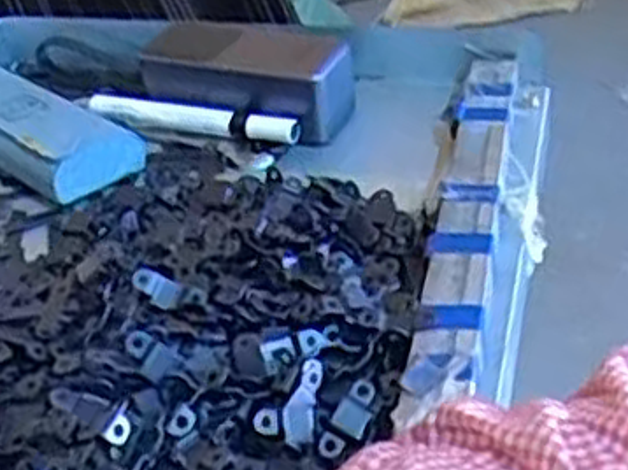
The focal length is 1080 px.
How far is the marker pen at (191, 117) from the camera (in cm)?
67.0
